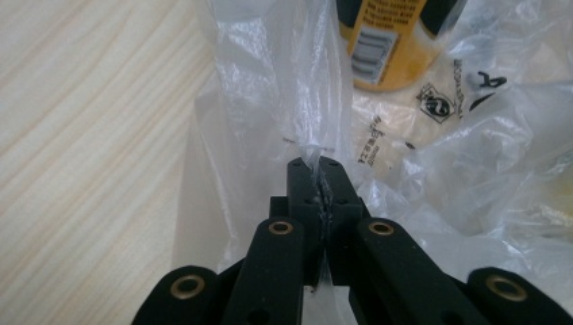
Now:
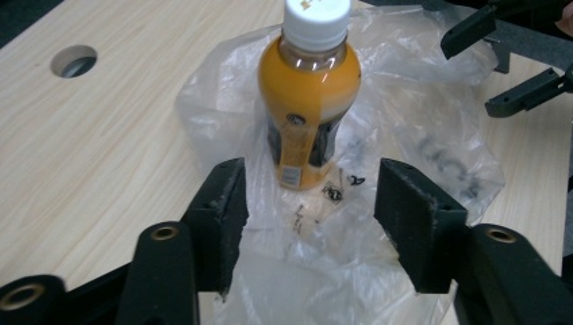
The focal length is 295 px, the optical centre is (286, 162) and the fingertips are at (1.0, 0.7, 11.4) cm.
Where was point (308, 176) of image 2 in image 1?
[402, 61]
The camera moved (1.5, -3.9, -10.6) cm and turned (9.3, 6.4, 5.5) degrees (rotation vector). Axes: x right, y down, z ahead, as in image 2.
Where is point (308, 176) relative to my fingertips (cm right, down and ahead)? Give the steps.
Match in image 1: (402, 61)
Lens distortion: small
Without the rotation = (402, 61) rotated by (-9.3, -6.4, -5.5) degrees = (354, 106)
Disparity in y = 106 − 176 = -70 px
Pixels from centre = 106 − 162 = -56 px
Depth = (focal length × move down − pixels from centre × move ahead) / disparity = (295 × (-3.9) − (-56) × (-10.6)) / (-70) = (-1150.5 − 593.6) / (-70) = -1744.1 / (-70) = 24.9 cm
Right of the camera = (x − centre x) × depth / focal length = (308 − 286) × 24.9 / 295 = 1.9 cm
Down from the camera = (y − centre y) × depth / focal length = (176 − 162) × 24.9 / 295 = 1.2 cm
Offset = (right, down, depth) − fingertips = (1.9, 1.2, 24.9) − (1.0, 0.7, 11.4) = (0.9, 0.5, 13.5) cm
Is that point where the fingertips would close? no
